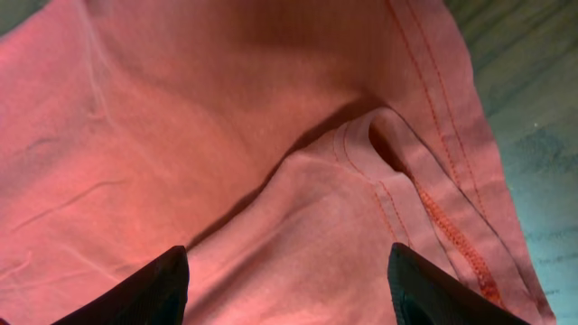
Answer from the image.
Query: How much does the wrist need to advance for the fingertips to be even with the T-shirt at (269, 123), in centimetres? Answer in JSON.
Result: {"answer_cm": 6.9}
